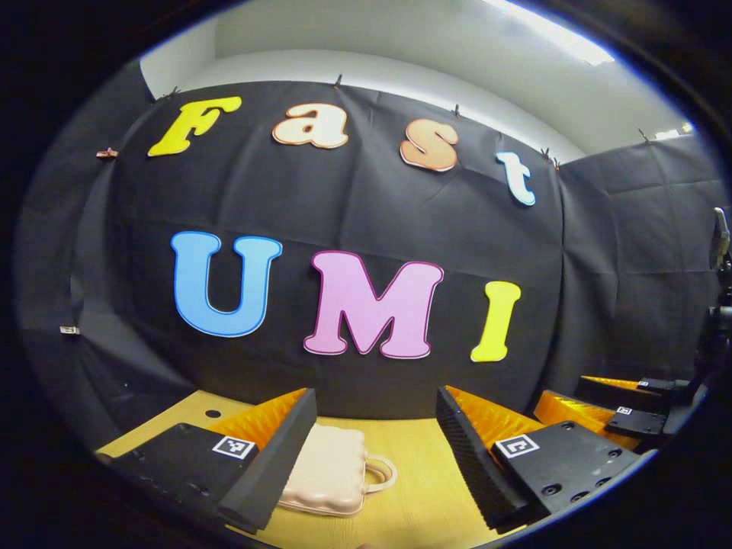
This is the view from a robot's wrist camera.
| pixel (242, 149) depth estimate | 61.9 cm |
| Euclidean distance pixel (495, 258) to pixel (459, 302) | 21.5 cm |
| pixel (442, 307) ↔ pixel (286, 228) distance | 50.7 cm |
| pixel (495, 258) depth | 72.6 cm |
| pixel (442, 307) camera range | 68.5 cm |
